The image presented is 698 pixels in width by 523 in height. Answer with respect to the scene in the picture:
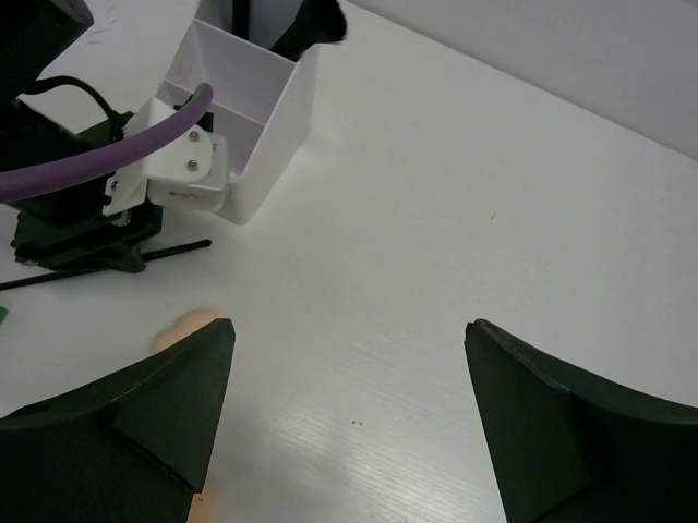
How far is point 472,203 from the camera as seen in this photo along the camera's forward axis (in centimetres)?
44.7

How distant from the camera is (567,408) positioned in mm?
80

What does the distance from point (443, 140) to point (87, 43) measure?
15.71 inches

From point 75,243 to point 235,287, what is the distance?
0.129m

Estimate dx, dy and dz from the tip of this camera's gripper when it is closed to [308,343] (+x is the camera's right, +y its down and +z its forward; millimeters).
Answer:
(-38, 43, 211)

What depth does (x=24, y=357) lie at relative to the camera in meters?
0.322

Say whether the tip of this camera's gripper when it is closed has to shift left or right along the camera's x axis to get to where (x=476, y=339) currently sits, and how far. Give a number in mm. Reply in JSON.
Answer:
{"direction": "right", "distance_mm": 41}

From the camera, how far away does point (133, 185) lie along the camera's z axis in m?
0.222

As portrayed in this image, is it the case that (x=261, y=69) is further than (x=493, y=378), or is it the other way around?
(x=261, y=69)

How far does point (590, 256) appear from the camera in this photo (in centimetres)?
44.3

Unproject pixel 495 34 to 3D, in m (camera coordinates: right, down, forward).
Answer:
(0.166, -0.279, 0.509)

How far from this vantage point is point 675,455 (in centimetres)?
5.3

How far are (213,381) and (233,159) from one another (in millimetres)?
307

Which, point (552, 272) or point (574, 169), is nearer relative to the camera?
point (552, 272)

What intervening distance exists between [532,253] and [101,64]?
0.489 meters

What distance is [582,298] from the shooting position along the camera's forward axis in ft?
1.379

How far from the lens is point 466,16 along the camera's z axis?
0.507 metres

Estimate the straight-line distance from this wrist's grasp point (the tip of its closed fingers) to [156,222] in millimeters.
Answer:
177

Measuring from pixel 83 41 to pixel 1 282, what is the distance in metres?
0.279

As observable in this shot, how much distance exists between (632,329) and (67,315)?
1.659 feet

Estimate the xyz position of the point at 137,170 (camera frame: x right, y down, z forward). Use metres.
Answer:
(-0.111, -0.049, 0.216)

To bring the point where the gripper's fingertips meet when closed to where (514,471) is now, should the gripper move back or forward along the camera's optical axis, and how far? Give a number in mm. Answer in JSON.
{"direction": "back", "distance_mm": 43}

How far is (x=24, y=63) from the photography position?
19.3cm

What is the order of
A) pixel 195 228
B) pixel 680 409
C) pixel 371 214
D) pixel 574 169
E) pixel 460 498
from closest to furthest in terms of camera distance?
pixel 680 409 < pixel 460 498 < pixel 195 228 < pixel 371 214 < pixel 574 169

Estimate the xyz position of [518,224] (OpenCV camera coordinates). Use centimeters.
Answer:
(16.8, -4.4, 44.5)

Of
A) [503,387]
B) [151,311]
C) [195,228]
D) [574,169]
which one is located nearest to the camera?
[503,387]

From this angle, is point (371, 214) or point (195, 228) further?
point (371, 214)
